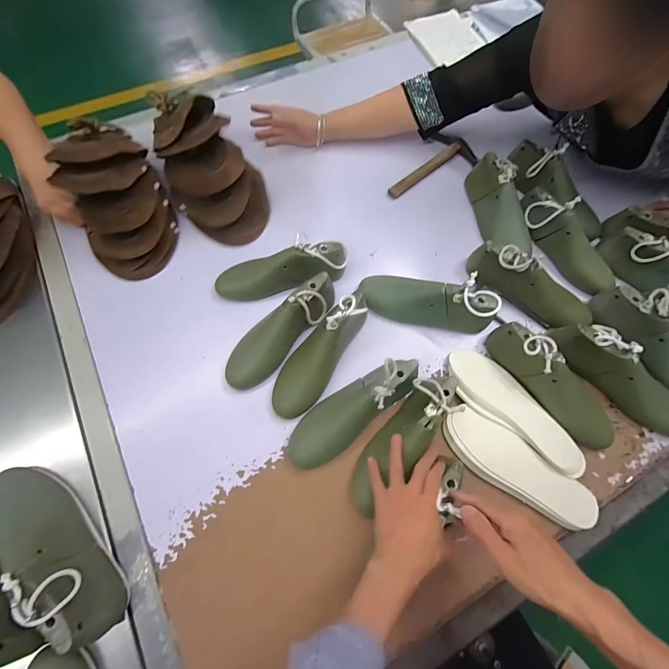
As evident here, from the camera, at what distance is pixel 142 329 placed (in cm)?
57.8

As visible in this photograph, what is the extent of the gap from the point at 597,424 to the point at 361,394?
0.379m

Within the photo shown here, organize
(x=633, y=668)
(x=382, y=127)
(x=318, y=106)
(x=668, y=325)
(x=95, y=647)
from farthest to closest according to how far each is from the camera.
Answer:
(x=318, y=106), (x=382, y=127), (x=668, y=325), (x=95, y=647), (x=633, y=668)

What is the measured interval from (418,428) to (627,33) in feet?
1.987

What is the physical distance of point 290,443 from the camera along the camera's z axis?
507mm

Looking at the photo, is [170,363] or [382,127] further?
[382,127]

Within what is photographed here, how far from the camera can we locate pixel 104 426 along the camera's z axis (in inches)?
20.34

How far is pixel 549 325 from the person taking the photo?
0.593 m

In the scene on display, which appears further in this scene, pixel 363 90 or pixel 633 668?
pixel 363 90

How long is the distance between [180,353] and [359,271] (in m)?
0.365

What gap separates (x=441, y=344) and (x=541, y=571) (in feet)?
1.117

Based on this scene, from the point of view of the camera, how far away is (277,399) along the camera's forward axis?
525 mm

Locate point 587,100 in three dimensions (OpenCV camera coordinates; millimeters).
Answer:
(406, -375, 517)

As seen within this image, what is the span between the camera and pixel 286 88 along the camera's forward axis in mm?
822

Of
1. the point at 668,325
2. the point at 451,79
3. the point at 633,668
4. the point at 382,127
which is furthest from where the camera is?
the point at 382,127

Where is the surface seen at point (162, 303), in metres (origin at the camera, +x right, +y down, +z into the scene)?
(-0.320, -0.058, 0.600)

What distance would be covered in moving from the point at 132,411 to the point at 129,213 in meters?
0.345

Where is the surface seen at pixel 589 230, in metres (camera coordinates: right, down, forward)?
(0.503, -0.206, 0.635)

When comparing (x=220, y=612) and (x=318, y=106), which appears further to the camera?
(x=318, y=106)

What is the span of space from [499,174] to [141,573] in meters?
0.897

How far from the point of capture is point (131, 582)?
0.442 meters

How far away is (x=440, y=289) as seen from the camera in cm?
54.1

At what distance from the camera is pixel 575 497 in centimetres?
47.8
